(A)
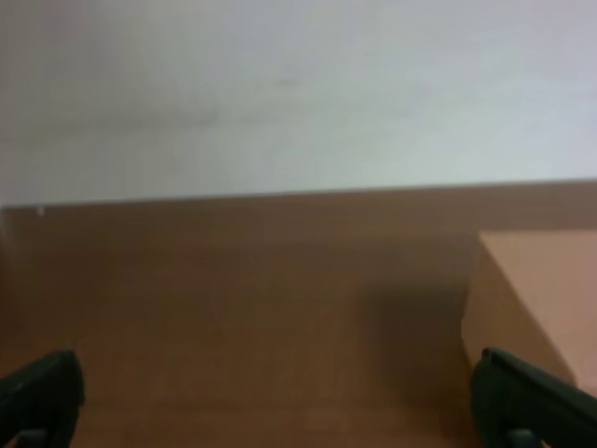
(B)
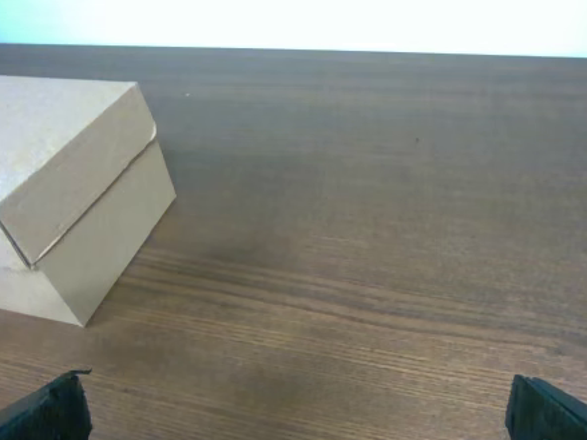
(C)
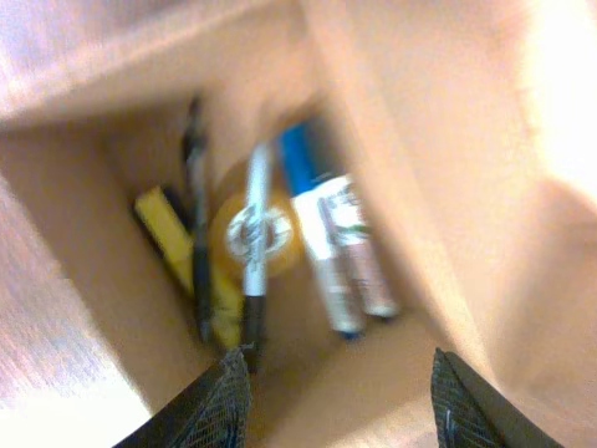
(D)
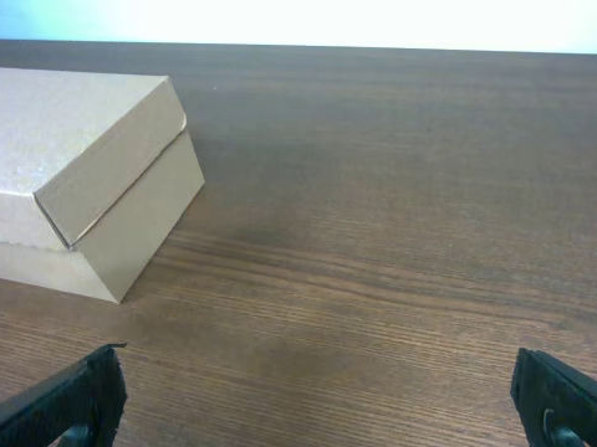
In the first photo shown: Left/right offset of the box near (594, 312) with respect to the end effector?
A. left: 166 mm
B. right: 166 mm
B
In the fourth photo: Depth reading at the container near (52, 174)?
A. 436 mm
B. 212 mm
B
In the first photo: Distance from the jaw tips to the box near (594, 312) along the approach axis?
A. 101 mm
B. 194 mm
A
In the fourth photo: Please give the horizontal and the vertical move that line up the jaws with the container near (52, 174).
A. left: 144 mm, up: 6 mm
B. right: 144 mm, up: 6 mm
A
